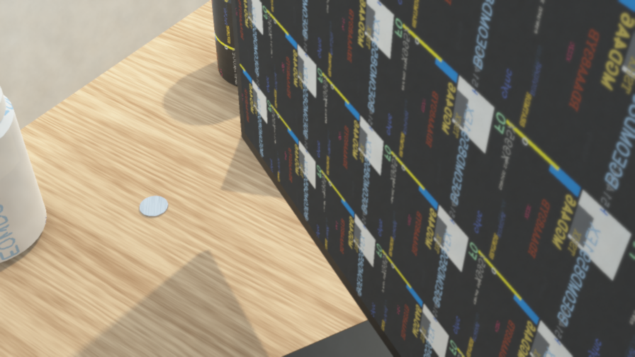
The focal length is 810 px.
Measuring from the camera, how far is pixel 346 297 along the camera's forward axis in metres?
0.607

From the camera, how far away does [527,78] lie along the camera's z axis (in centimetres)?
27.2

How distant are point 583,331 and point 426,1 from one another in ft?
0.449

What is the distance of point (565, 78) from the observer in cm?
25.4

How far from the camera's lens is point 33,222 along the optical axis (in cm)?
63.0

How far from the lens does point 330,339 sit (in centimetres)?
56.7

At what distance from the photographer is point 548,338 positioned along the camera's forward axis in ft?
1.024

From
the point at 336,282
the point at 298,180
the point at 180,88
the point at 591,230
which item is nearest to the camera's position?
the point at 591,230

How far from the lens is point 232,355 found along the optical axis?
0.569m

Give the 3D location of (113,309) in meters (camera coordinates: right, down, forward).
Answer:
(-0.151, 0.097, 0.598)

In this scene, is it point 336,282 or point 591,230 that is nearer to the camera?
point 591,230

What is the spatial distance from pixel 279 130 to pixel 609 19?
0.315 m

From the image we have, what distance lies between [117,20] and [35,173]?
0.601 m

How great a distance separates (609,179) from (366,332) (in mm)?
344

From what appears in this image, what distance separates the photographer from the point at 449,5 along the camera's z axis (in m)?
0.300

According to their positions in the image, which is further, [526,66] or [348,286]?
[348,286]

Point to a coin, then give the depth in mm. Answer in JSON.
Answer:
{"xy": [154, 206], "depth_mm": 673}

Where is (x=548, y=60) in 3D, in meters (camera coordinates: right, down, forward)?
(0.074, -0.038, 0.259)
